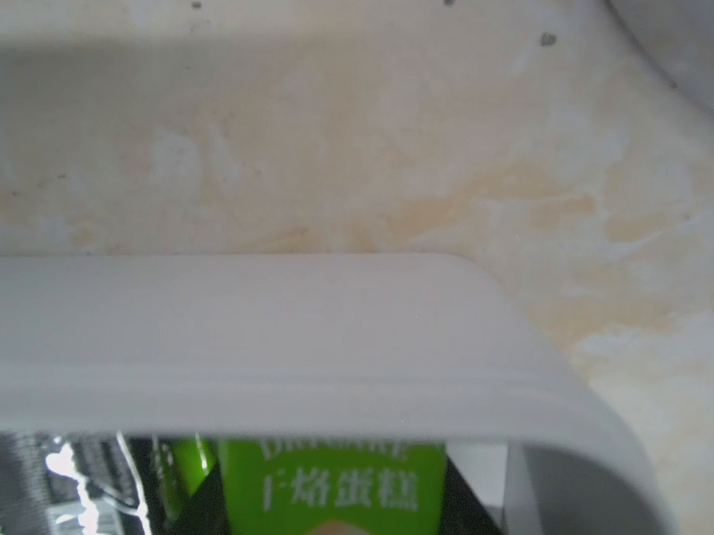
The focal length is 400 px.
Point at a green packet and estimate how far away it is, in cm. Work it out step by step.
Location: (333, 502)
Opposite edges: (226, 502), (442, 502)
Size in the image = 442 - 226 = 216 px
Physical size ≈ 3.8 cm
Depth = focal length · physical size / size in the image = 400 · 3.8 / 216 = 7.0 cm
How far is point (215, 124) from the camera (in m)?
0.095
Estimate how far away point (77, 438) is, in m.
0.083
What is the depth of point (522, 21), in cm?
8.6
